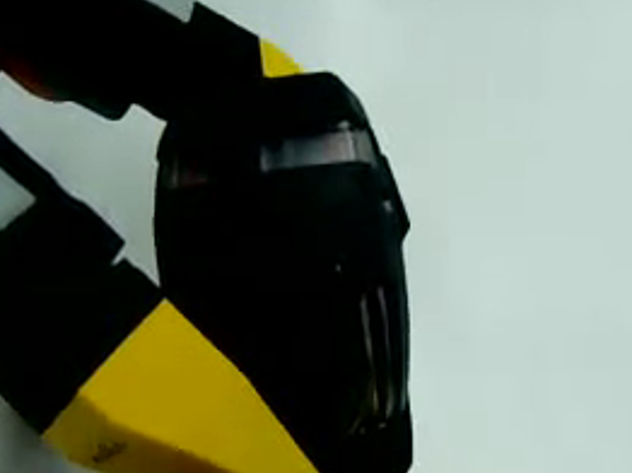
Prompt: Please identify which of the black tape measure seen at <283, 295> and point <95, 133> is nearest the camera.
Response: I'd say the black tape measure seen at <283, 295>.

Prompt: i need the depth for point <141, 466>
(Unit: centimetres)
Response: Depth: 6.5 cm.

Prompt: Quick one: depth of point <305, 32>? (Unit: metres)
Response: I'd estimate 0.290 m.

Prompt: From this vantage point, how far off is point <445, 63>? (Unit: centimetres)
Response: Point <445, 63> sits about 25.6 cm away.

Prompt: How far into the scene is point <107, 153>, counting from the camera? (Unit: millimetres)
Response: Close to 231 mm.

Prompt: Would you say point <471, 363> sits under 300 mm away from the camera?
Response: yep

